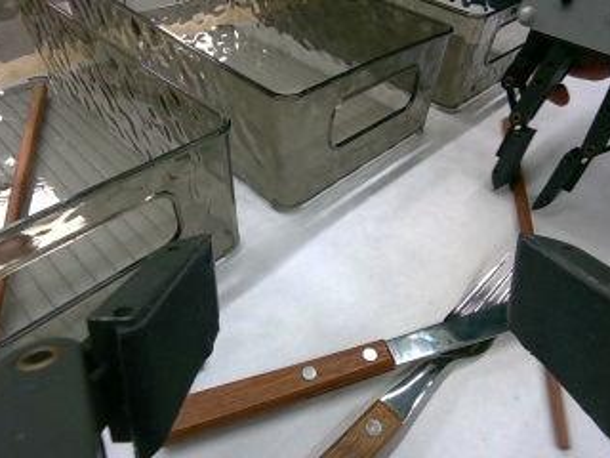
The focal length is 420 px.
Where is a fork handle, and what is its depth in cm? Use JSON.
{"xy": [225, 405], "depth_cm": 16.0}
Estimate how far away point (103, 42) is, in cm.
22.8
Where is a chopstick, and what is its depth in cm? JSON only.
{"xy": [21, 180], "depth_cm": 24.4}
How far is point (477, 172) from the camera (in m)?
0.292
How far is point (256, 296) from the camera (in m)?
0.206
